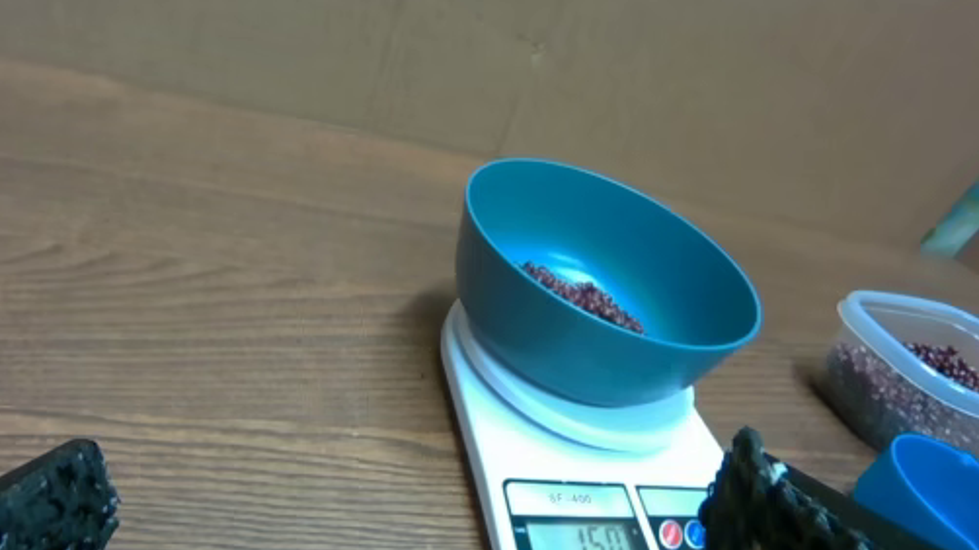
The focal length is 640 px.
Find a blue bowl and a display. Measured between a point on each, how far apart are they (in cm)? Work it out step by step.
Blue bowl: pixel (552, 215), depth: about 41.6 cm
Display: pixel (574, 545), depth: about 27.8 cm
Difference across the image: about 15.5 cm
Depth difference = 41.6 - 27.8 = 13.8 cm
Straight-line distance = sqrt(difference across the image^2 + depth difference^2) = sqrt(15.5^2 + 13.8^2) = 20.8 cm
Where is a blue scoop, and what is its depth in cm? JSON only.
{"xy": [952, 486], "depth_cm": 38.3}
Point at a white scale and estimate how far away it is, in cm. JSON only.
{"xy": [591, 474], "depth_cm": 31.0}
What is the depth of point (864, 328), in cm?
43.8
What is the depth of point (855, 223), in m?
0.839
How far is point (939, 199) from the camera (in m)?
0.845
